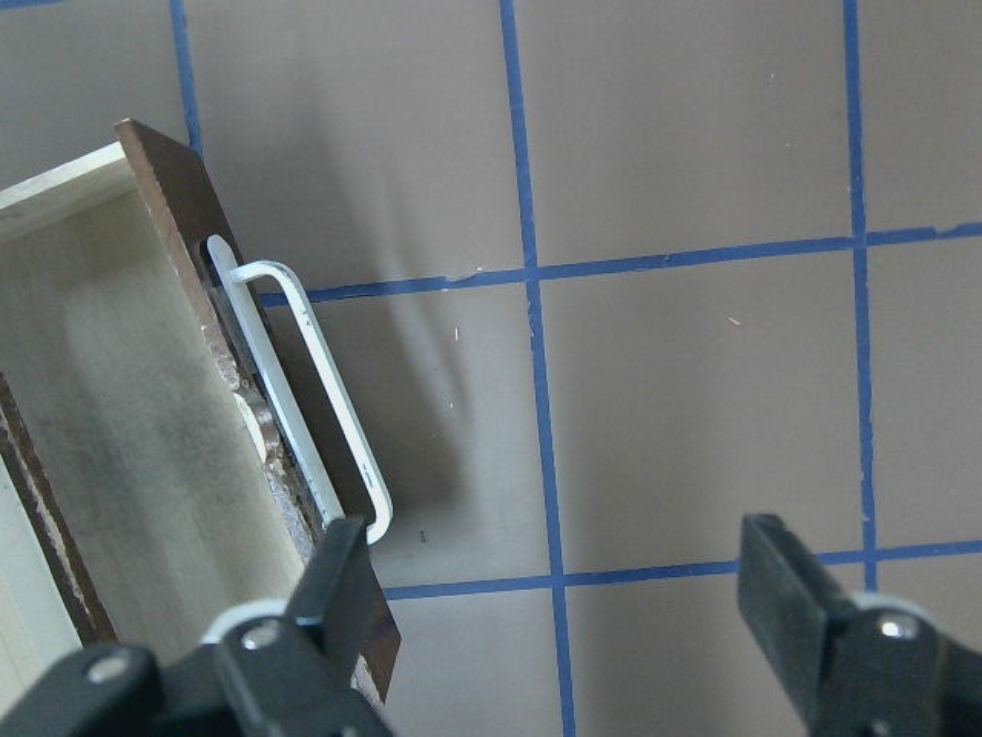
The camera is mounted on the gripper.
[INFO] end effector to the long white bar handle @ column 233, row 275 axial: 22 cm
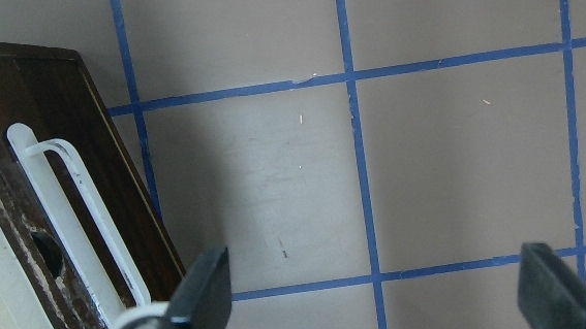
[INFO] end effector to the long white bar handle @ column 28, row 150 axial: 20 cm
